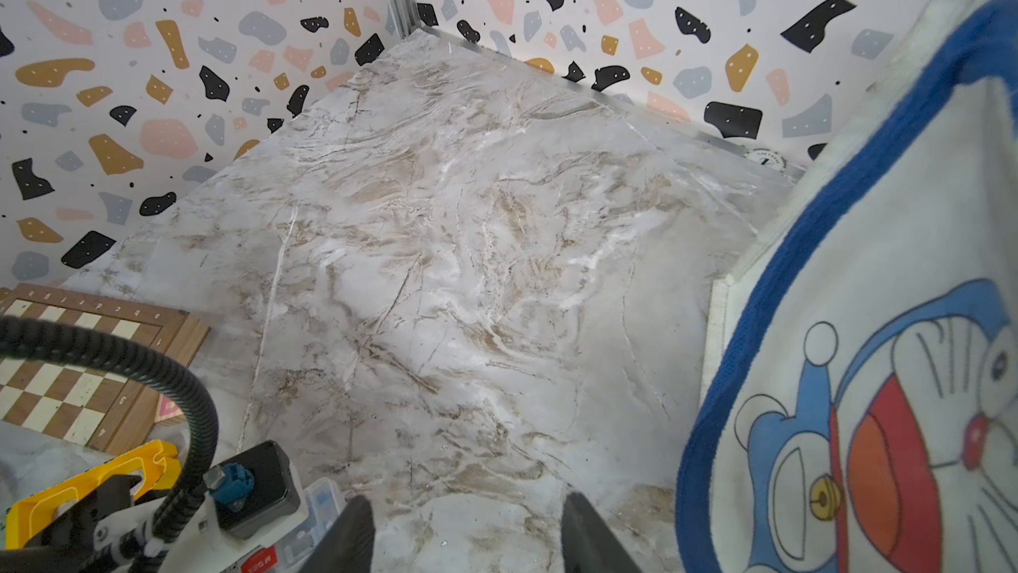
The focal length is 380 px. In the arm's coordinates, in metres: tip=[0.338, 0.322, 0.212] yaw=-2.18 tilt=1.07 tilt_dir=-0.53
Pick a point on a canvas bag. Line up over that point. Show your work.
Canvas bag: at (901, 225)
Spot straight below the gripper: (511, 555)
Gap right in the image ≈ 0.152 m
Gap up in the image ≈ 0.084 m
Image right, in the arm's axes = (cos(yaw), sin(yaw)) = (cos(-2.18), sin(-2.18)) = (-0.572, -0.820)
Image up, in the arm's axes = (-sin(yaw), cos(yaw)) = (0.820, -0.572)
Move = gap right * image right + gap up * image up = 0.152 * (-0.572, -0.820) + 0.084 * (0.820, -0.572) = (-0.018, -0.173) m
Goal = tip + move = (0.338, 0.322) + (-0.018, -0.173) = (0.320, 0.149) m
Distance to move = sqrt((-0.018)^2 + (-0.173)^2) = 0.174 m
Lined up before the move (within 0.02 m)? 0.174 >= 0.02, so no
